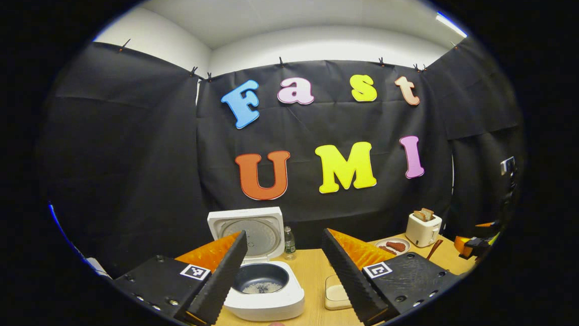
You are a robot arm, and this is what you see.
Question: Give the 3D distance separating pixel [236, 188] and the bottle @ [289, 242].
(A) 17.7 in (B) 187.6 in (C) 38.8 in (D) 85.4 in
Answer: (A)

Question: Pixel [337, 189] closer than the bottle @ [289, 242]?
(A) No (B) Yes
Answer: (A)

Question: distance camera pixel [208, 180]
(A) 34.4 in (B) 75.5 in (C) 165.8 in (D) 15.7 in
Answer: (A)

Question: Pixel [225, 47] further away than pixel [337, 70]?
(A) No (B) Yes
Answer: (B)

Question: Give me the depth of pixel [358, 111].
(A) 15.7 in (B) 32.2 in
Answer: (B)

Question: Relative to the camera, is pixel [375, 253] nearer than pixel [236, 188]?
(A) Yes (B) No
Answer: (A)

